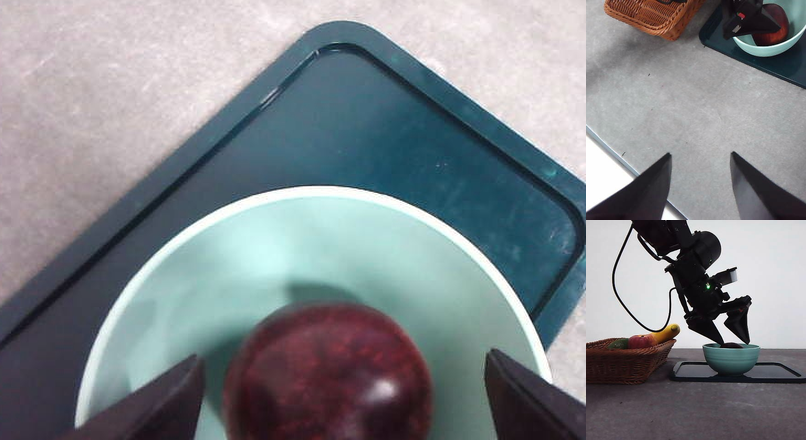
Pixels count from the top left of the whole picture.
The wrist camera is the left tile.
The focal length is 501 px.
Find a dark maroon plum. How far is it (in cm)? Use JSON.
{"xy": [329, 400], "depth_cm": 12.9}
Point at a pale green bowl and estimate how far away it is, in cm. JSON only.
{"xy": [318, 239], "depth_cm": 17.1}
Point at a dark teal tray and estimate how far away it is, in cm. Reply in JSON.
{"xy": [427, 145], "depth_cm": 22.4}
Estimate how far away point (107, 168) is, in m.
0.209
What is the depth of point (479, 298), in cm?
15.3
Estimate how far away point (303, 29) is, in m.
0.242
